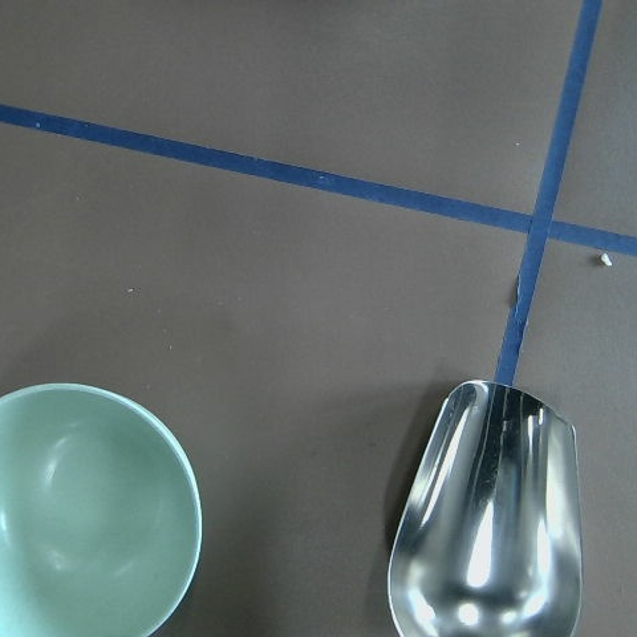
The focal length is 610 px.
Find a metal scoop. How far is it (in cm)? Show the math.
Position in the image: (485, 563)
Opposite edges: (405, 508), (579, 508)
Size in the image = 579 - 405 = 174 px
Real size ≈ 9.2 cm
Depth = focal length × real size / size in the image = 610 × 9.2 / 174 = 32.3 cm
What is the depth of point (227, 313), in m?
0.347
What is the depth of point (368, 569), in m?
0.344
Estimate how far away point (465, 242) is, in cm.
34.0
